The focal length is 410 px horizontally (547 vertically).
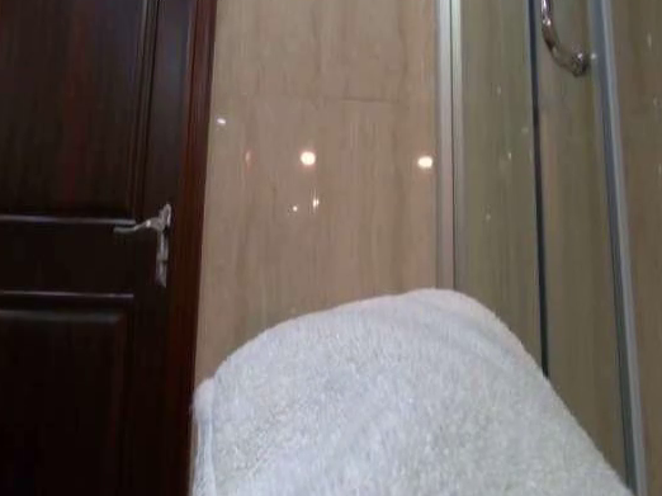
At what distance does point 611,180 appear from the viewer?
1.300 feet

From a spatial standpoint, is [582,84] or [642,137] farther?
[642,137]

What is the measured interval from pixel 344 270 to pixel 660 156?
2.311 ft

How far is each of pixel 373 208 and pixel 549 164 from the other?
0.427 m

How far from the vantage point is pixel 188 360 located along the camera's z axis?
816mm

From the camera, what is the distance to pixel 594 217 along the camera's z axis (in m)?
0.409

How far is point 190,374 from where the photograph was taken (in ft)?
2.669

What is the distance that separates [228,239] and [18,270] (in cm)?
52.4

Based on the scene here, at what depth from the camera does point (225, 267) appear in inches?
33.57

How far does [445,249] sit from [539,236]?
1.127ft

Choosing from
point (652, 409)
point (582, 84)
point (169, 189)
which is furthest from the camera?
point (169, 189)

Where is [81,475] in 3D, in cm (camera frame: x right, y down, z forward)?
(-54.6, 37.4, 89.6)

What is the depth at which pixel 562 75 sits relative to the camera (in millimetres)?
457

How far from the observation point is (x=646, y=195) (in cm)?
85.2

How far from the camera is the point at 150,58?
3.415ft

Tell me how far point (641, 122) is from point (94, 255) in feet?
4.092

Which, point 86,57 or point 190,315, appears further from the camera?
point 86,57

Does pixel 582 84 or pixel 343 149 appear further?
pixel 343 149

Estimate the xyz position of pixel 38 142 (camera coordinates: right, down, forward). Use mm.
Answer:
(-703, -189, 1015)

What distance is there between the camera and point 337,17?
940mm

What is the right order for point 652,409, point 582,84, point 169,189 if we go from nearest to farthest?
point 582,84
point 652,409
point 169,189

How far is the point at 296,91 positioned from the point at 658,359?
853 millimetres

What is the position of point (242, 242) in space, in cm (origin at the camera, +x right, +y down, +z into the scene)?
(-18.1, -0.7, 86.0)
